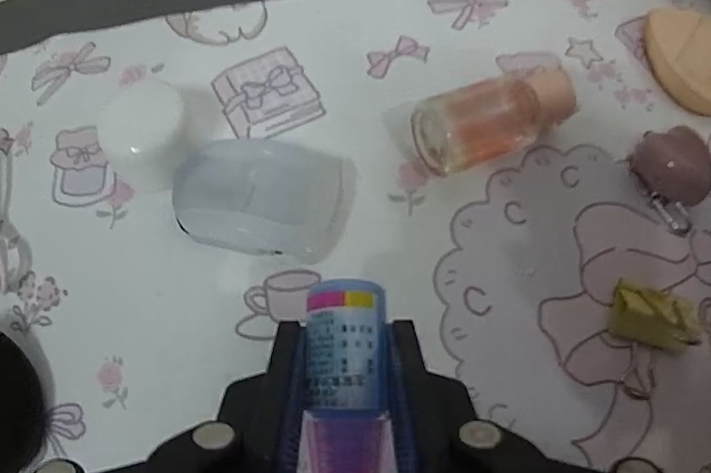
If you subtract the horizontal image position of the white cap at 142,125 from that of the orange bottle at 471,125, measured from the left edge, is the result positive?
yes
If I stand where the camera is, which way do I move my hand to go from the white cap at 142,125 to the orange bottle at 471,125, left or right?
right
